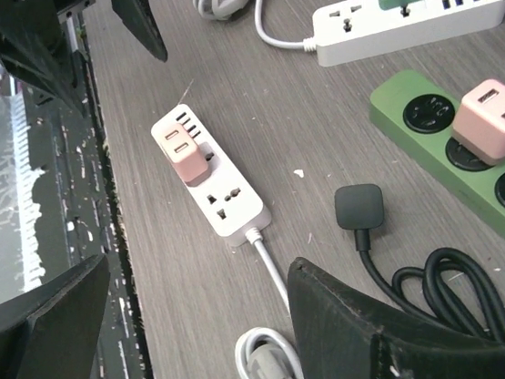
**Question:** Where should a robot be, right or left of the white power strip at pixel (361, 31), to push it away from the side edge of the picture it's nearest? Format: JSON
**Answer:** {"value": "right"}

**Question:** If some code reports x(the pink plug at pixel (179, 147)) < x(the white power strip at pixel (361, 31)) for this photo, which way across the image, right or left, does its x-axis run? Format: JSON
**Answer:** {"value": "right"}

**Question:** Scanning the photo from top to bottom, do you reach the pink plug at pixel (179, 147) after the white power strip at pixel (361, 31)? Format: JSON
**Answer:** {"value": "yes"}

